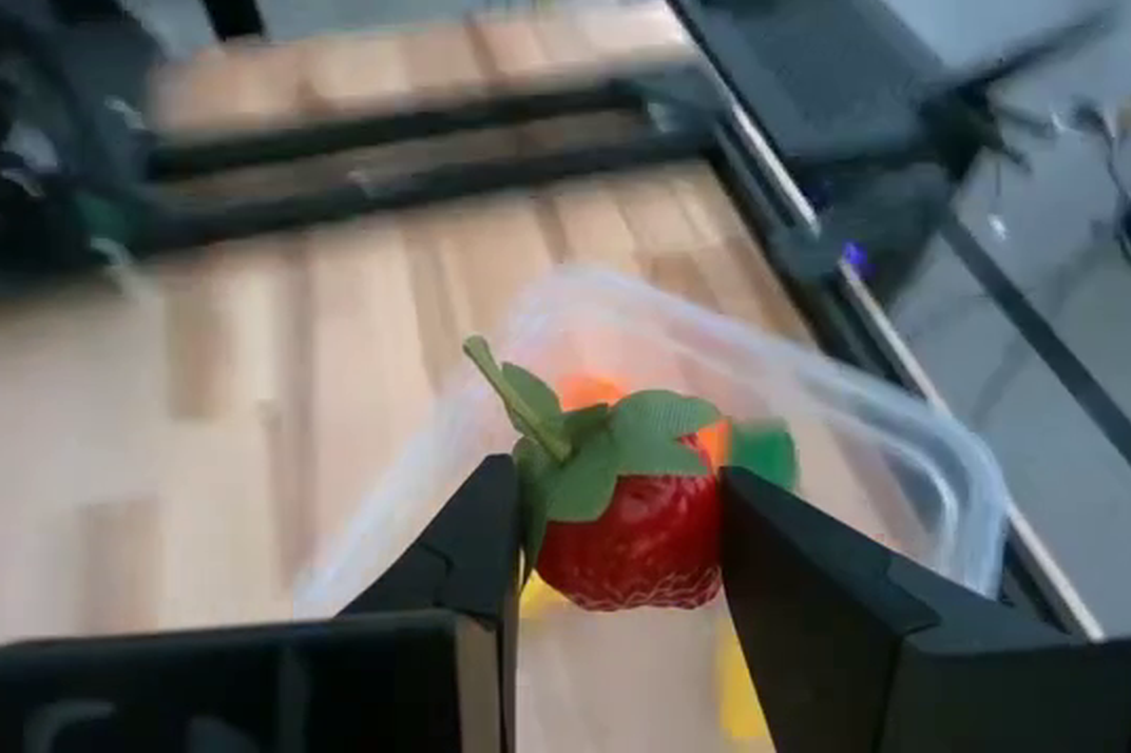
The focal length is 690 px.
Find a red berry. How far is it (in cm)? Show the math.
Position in the image: (631, 560)
Endpoints: (547, 528), (718, 520)
Apparent size = √((718 - 547)² + (528 - 520)²) = 171 px
Actual size ≈ 2.5 cm
Depth = focal length × actual size / apparent size = 690 × 2.5 / 171 = 10.1 cm
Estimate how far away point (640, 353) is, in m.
0.320
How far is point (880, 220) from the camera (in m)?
0.327
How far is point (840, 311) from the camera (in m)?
0.322
